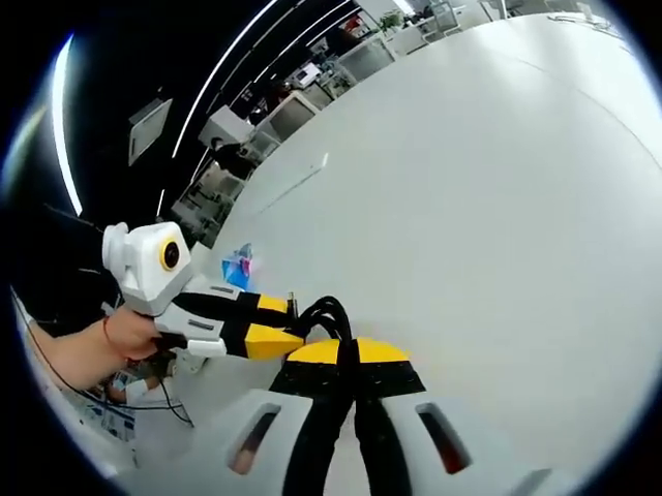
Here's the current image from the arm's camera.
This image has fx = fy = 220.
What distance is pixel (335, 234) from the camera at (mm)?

267mm

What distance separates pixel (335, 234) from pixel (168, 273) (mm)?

192mm

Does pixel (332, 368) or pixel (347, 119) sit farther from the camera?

Pixel (347, 119)

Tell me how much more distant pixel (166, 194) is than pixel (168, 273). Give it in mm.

4130mm

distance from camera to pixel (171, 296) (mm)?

141mm

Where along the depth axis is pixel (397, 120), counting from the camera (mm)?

323mm

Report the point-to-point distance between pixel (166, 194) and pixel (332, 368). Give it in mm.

6419mm

